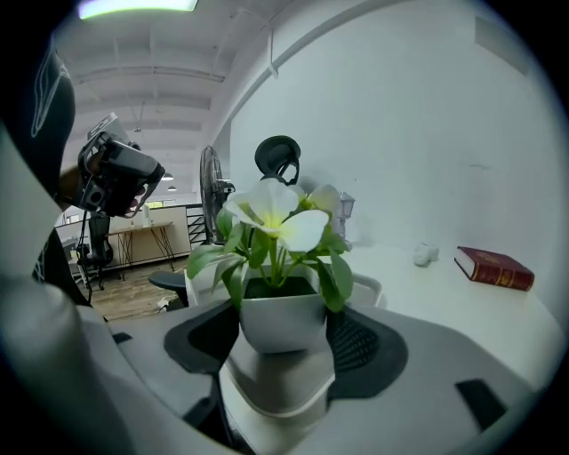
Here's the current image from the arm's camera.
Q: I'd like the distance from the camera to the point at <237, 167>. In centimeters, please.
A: approx. 144.2 centimeters
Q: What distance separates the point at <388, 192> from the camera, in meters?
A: approx. 0.405 meters
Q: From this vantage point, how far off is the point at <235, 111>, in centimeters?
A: approx. 134.7 centimeters
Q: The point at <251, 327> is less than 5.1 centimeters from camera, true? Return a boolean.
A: false
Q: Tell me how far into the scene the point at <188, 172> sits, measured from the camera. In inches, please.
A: approx. 151.6 inches
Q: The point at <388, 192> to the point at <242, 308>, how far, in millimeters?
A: approx. 552 millimeters
